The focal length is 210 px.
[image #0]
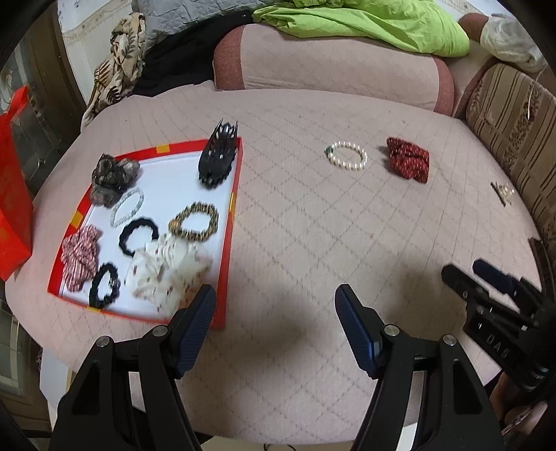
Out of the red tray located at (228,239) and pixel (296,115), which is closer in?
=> That's the red tray located at (228,239).
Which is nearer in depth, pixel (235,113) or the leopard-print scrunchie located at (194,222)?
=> The leopard-print scrunchie located at (194,222) is nearer the lens.
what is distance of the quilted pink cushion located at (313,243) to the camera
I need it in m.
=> Looks like 0.224 metres.
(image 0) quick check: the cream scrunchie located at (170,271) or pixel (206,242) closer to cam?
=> Pretty sure it's the cream scrunchie located at (170,271).
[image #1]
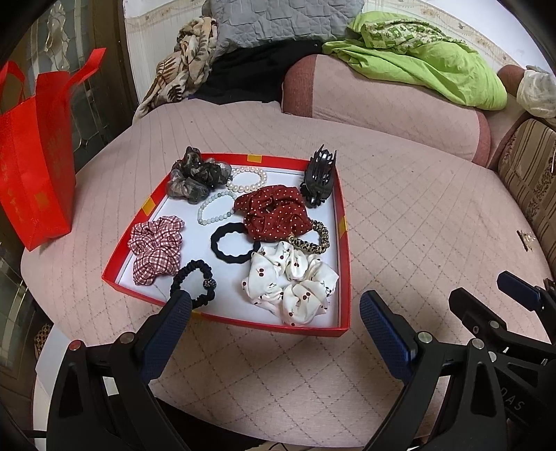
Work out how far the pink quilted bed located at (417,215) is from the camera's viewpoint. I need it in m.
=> It's about 0.300 metres away.
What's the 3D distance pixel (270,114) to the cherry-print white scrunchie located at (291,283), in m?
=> Best guess: 0.536 metres.
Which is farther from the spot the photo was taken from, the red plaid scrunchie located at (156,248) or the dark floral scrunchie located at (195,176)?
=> That's the dark floral scrunchie.
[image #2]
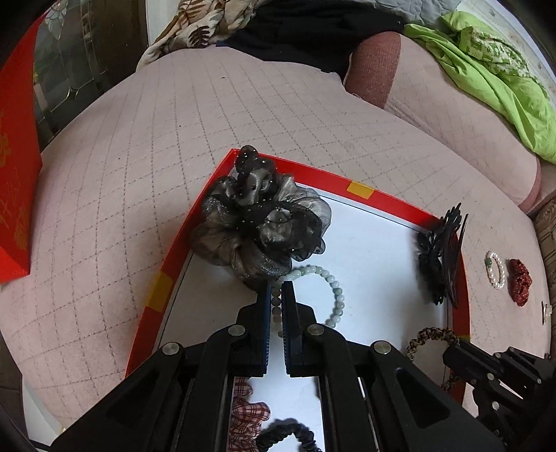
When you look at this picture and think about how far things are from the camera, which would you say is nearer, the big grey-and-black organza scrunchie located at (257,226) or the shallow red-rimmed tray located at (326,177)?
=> The closer one is the big grey-and-black organza scrunchie.
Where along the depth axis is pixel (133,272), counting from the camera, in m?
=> It's about 0.142 metres away.
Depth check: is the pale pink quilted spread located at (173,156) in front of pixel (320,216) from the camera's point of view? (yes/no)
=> no
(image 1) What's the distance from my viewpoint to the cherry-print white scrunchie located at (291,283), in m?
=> About 0.184 metres.
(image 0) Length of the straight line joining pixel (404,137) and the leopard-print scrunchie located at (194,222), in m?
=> approx 0.414 metres
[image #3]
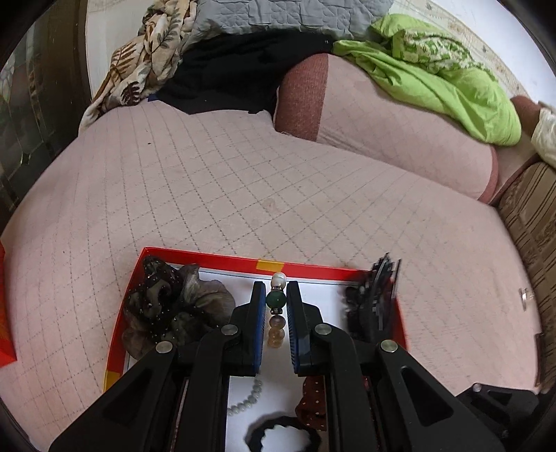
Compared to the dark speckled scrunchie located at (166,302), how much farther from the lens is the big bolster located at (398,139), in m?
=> About 0.285 metres.
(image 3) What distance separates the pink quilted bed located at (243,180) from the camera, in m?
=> Its depth is about 0.305 metres.
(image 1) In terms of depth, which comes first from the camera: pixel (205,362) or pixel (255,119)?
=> Closer: pixel (205,362)
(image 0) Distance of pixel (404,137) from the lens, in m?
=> 0.348 metres or so.
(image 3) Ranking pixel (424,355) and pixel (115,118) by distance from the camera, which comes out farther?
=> Pixel (115,118).
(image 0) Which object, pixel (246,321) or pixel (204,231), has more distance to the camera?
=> Pixel (204,231) is deeper.
